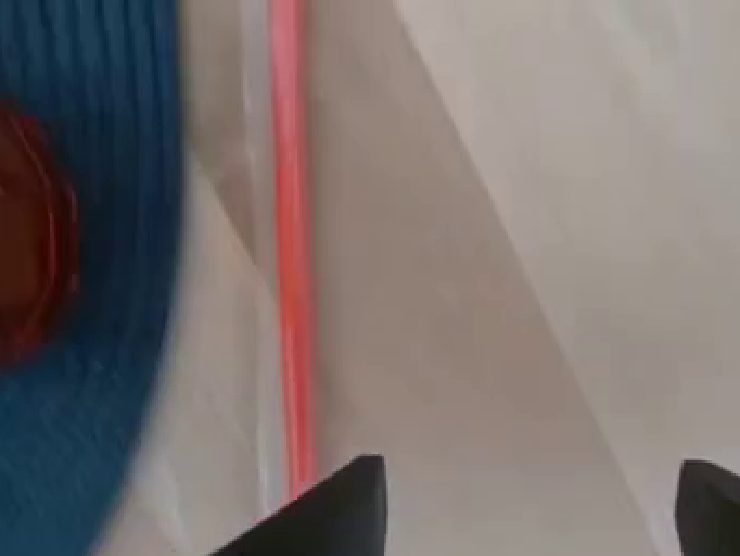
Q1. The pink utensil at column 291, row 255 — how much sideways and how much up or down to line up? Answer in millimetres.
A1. left by 47, then up by 30

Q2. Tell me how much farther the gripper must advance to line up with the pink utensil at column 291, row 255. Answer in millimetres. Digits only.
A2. 48

